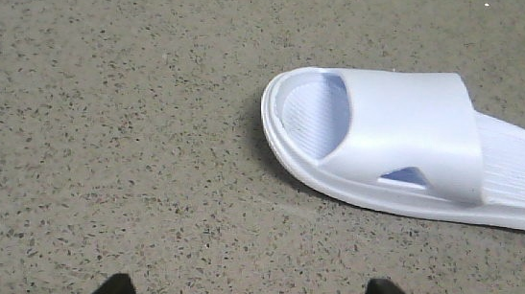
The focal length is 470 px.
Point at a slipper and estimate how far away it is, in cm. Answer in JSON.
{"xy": [393, 142], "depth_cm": 26.6}
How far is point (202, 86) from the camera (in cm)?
30.6
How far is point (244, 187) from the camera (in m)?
0.275
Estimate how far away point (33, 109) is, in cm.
25.7
